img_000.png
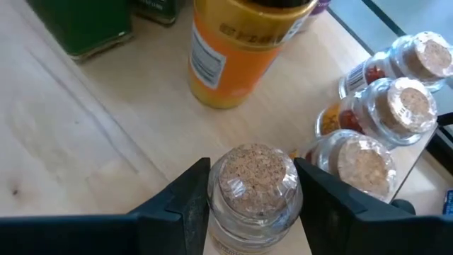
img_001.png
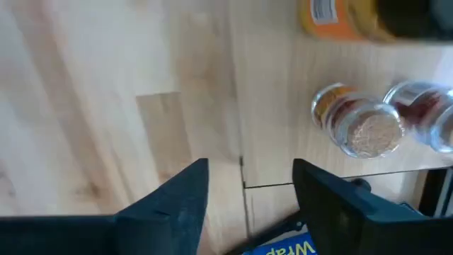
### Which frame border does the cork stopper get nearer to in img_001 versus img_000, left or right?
right

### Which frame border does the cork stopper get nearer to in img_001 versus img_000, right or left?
right

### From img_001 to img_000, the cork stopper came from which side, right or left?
right

